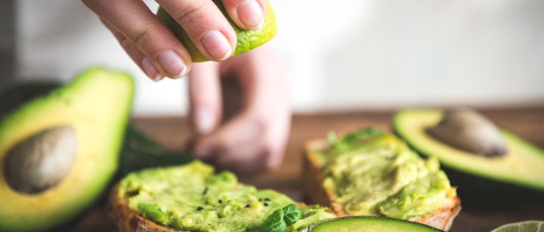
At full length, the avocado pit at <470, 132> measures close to 3.8 cm.
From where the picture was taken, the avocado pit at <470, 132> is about 42.4 cm away.
